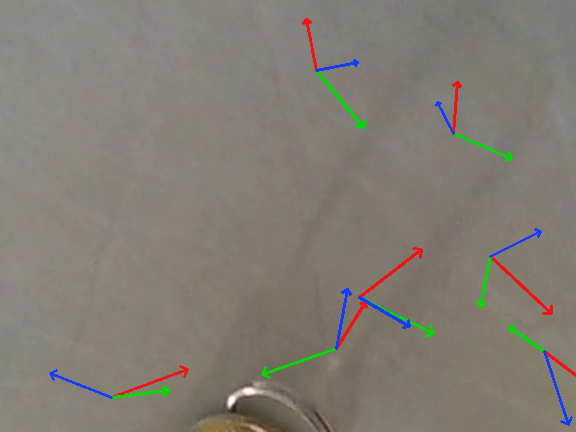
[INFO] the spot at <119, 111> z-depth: 9.4 centimeters
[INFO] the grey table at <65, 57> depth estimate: 9.4 centimeters
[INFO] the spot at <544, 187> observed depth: 8.7 centimeters
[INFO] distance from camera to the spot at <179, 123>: 9.3 centimeters
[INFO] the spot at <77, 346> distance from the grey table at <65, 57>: 3.7 centimeters
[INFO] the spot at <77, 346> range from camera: 10.4 centimeters
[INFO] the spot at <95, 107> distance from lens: 9.5 centimeters
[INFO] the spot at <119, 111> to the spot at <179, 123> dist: 0.7 centimeters
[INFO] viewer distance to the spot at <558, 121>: 8.5 centimeters
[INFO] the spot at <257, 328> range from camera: 9.8 centimeters
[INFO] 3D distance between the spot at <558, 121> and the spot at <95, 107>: 5.2 centimeters
